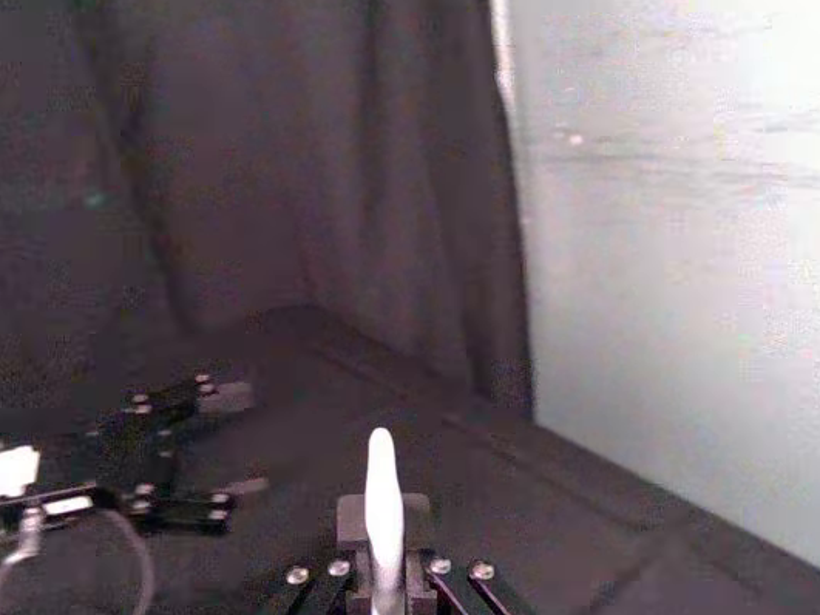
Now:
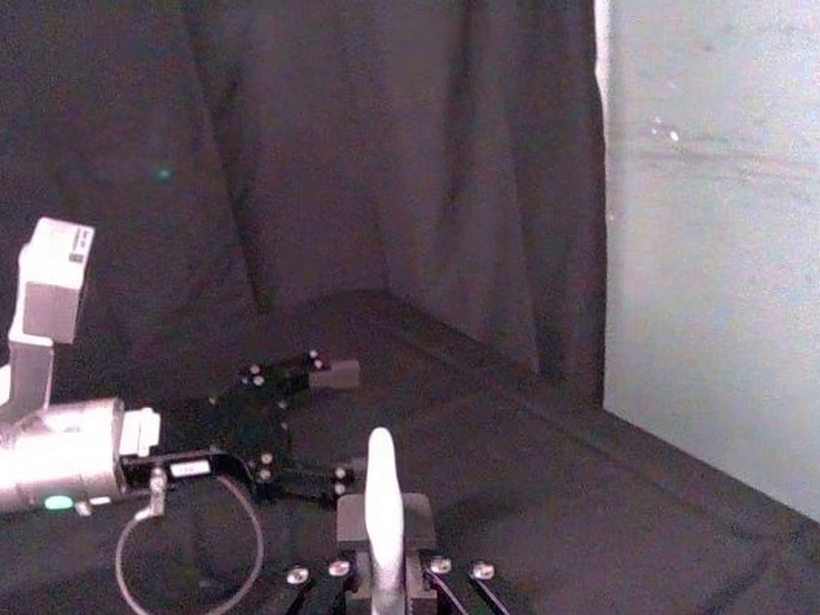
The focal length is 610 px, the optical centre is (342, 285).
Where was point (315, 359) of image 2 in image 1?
[204, 383]
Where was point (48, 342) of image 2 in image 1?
out of view
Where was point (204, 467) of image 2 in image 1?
[82, 502]
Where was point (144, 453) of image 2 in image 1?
[14, 493]
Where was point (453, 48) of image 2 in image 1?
[360, 62]
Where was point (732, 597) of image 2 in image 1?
[619, 591]
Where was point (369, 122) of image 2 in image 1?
[283, 138]
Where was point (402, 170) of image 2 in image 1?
[319, 184]
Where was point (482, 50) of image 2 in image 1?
[389, 62]
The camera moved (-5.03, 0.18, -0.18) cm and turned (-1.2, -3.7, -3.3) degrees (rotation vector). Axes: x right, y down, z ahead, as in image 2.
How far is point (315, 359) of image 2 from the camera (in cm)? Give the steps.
Match in image 1: (204, 383)
Lens distortion: small
Corrected for the turn = (204, 383) rotated by (1.2, 3.7, 3.3) degrees = (240, 362)
Parallax in x = 240 - 315 = -75 px
Pixels from centre = 240 - 342 = -102 px
Depth = (focal length * move right - pixels from centre * move ahead) / parallax = (610 * (-5.03) - (-102) * (-0.18)) / (-75) = (-3068.3 - 18.36) / (-75) = -3086.66 / (-75) = 41.2 cm
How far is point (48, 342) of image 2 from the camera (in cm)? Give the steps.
Match in image 1: out of view, so can't triangulate
Estimated depth ≈ 27.8 cm
